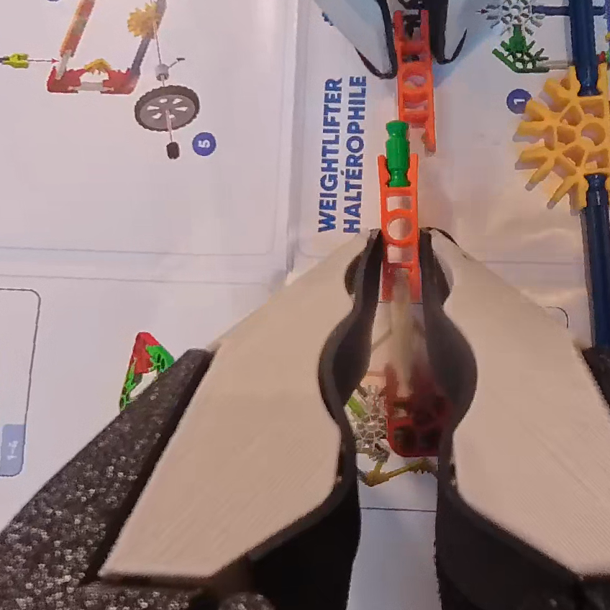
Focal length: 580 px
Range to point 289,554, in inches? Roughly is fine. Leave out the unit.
3
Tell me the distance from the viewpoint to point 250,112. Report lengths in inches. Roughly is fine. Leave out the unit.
7
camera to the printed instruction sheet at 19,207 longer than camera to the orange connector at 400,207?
Yes
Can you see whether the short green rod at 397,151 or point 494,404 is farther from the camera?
short green rod at 397,151
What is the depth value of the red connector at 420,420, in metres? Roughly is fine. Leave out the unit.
0.15
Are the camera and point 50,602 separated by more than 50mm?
Yes
